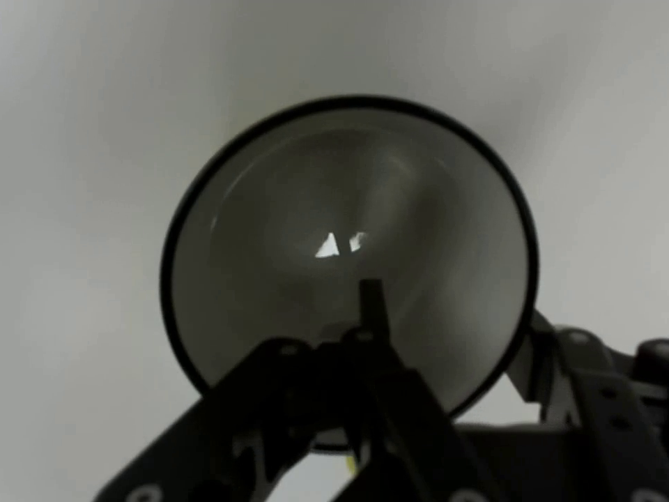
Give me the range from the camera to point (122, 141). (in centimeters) 19.1 centimeters
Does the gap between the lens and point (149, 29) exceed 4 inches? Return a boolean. true
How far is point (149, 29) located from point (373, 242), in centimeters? 11.0 centimeters
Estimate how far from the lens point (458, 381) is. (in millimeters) 158 millimeters
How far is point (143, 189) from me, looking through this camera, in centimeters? 19.7 centimeters
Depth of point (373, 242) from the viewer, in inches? 7.9 inches
